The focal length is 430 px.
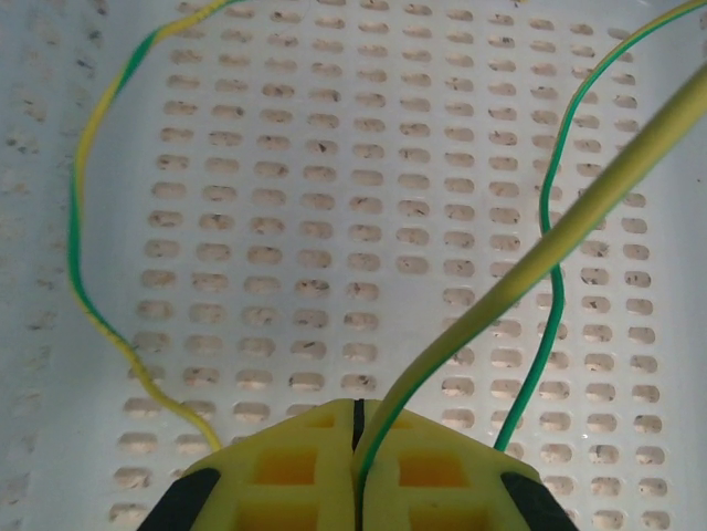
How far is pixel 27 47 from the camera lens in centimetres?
10.5

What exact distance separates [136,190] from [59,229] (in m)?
0.025

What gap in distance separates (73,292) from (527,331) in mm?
136

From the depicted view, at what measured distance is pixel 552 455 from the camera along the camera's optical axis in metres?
0.132

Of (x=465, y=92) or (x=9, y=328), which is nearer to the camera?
(x=9, y=328)

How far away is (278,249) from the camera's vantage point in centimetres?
13.6

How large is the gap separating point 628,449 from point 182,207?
0.160 m

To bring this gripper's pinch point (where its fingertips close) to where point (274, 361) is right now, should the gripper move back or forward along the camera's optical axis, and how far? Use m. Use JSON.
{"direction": "forward", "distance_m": 0.037}

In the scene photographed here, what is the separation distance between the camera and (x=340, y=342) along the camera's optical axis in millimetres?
133

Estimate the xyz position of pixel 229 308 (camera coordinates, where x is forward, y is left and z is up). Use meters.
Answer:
(0.131, 0.038, -0.013)

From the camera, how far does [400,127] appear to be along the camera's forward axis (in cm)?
14.7

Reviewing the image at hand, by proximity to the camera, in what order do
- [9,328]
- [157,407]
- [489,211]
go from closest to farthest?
[9,328]
[157,407]
[489,211]

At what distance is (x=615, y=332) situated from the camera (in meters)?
0.141

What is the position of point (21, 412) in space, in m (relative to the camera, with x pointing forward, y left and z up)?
(0.105, 0.082, -0.036)

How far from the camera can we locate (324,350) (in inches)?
5.19

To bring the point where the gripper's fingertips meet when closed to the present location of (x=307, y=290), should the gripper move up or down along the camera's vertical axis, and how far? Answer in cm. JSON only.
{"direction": "up", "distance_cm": 2.6}

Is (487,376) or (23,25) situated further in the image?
(487,376)

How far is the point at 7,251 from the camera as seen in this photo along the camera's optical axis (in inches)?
3.98

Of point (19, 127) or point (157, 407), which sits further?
point (157, 407)

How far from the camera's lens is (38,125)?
0.356 feet

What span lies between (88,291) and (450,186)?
0.380 feet

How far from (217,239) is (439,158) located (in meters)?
0.078

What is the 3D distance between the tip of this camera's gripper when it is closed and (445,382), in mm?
49

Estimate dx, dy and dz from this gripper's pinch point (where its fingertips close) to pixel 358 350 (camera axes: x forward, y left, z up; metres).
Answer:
(0.040, 0.000, 0.008)

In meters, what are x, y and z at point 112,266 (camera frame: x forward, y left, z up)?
(0.127, 0.072, 0.000)

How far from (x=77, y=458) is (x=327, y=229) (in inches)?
3.79

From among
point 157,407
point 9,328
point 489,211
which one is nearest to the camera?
point 9,328
